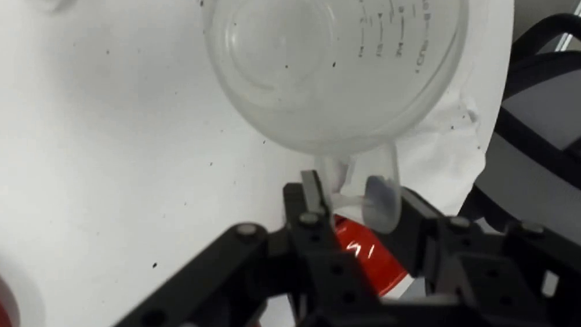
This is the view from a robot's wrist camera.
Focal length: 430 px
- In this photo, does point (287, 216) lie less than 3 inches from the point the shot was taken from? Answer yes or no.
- No
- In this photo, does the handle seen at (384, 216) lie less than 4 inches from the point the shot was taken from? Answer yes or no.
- No
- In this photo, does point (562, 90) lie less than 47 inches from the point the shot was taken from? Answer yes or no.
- Yes
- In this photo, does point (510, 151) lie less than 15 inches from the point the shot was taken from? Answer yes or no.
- No
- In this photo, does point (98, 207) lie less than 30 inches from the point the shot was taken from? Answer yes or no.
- Yes
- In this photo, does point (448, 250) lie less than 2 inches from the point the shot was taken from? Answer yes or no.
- No
